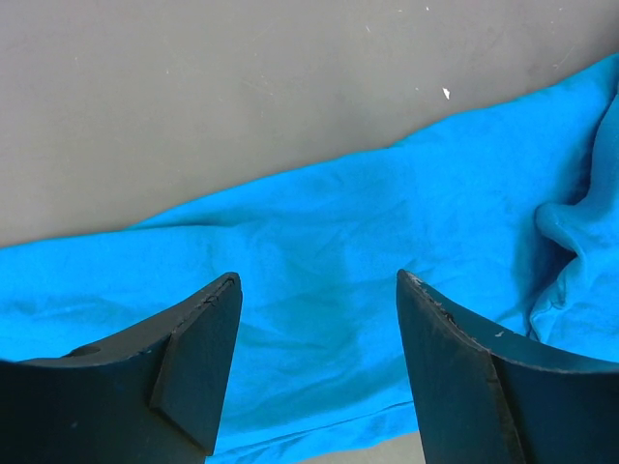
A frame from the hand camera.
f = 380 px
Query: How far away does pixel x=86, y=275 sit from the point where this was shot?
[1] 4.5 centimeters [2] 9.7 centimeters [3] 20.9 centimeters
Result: [3]
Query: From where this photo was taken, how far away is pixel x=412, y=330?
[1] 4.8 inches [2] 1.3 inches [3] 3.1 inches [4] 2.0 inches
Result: [1]
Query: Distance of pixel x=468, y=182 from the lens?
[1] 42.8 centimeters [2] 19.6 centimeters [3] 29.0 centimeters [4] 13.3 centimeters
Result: [2]
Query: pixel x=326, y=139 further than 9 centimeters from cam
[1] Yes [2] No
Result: [1]
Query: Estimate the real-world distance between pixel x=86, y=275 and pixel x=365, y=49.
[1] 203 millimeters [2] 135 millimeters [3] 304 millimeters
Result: [1]
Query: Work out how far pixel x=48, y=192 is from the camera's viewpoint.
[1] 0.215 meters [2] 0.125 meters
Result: [1]
